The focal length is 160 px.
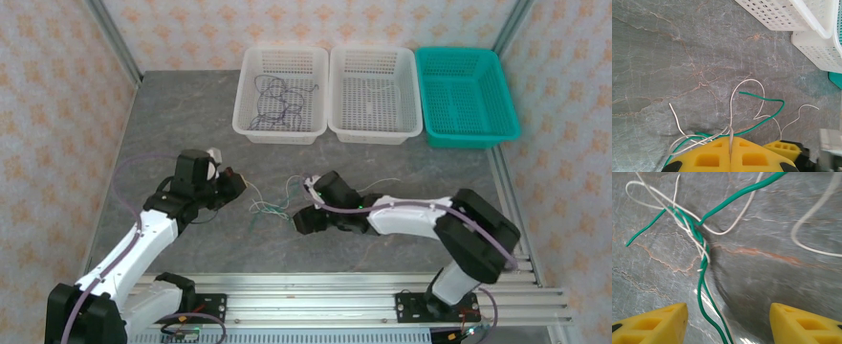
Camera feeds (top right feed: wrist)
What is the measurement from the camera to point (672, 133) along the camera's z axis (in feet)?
0.629

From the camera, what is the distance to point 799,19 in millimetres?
231

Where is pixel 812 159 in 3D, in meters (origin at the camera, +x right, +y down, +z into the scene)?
(0.253, 0.218, 0.450)

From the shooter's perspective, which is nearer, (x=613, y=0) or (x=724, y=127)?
(x=613, y=0)

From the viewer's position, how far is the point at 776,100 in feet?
1.102

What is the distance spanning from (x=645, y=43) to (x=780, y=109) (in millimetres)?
289

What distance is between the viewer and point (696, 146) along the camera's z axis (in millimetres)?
212

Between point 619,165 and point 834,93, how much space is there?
26.25 inches

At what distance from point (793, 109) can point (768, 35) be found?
0.623 feet

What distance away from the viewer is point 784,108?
354mm

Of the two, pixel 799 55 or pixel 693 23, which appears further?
pixel 799 55

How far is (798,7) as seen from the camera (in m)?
0.186

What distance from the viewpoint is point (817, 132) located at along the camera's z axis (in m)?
0.473

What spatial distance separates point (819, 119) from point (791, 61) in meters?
0.235

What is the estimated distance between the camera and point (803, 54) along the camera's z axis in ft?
1.365

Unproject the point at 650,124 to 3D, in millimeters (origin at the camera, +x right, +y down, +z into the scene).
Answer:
(-87, 44, 176)

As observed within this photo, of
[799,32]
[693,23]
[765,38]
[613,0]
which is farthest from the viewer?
[799,32]

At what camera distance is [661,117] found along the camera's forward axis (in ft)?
0.605

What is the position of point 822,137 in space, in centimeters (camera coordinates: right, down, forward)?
(12.0, 6.5, 19.2)

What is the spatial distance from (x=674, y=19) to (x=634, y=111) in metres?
0.120

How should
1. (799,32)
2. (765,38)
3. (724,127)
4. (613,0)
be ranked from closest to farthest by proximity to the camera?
(613,0), (724,127), (765,38), (799,32)

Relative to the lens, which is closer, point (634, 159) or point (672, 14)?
point (634, 159)

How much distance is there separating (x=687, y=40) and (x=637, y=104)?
3.93 inches
